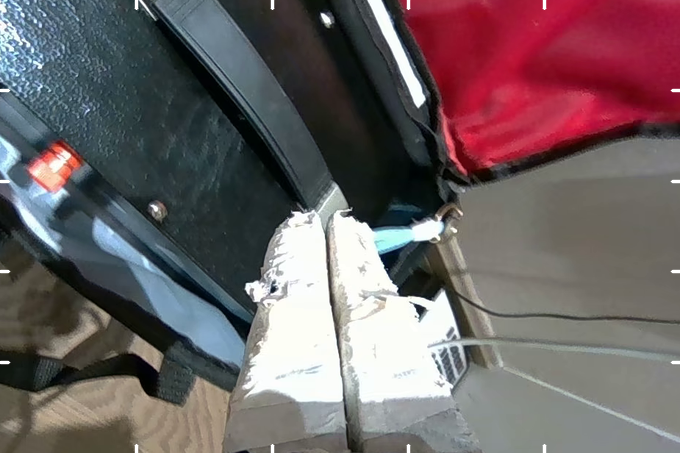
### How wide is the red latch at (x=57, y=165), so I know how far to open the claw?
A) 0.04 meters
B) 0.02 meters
B

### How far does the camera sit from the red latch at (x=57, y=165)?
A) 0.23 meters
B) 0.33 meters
A

